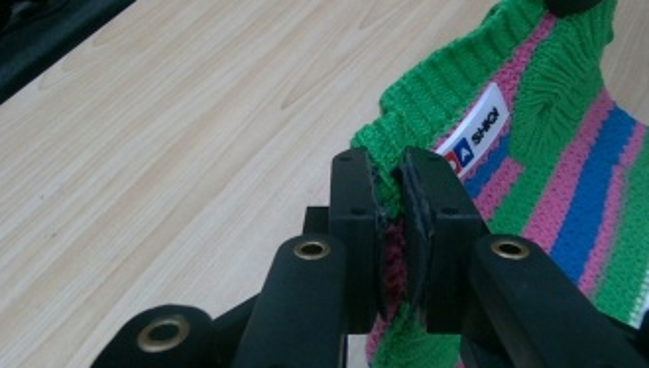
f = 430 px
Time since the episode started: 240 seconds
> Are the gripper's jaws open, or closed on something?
Closed on some fabric
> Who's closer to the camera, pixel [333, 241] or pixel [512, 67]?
pixel [333, 241]
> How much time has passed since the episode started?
240 seconds
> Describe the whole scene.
A black two-jaw gripper is pinching the edge of a knitted item in green, pink and blue, which has a small white tag on it. The item lies on a pale surface with a wood grain, and something dark is visible in the top left corner.
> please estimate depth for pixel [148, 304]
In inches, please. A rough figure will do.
8 inches
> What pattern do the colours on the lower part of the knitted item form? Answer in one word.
Stripes
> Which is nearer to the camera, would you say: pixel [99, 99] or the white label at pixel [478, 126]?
the white label at pixel [478, 126]
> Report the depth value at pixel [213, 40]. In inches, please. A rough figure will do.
12 inches
